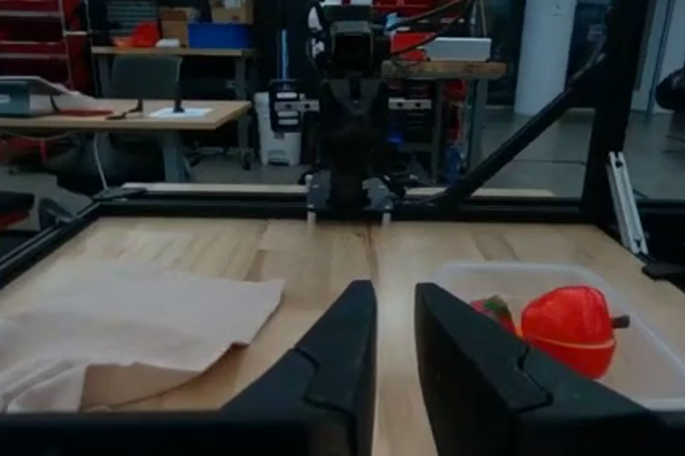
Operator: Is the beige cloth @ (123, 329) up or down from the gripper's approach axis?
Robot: Down.
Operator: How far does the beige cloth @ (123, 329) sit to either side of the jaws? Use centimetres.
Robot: Left 20.3 cm.
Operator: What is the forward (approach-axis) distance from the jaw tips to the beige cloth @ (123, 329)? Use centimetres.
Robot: 29.0 cm.
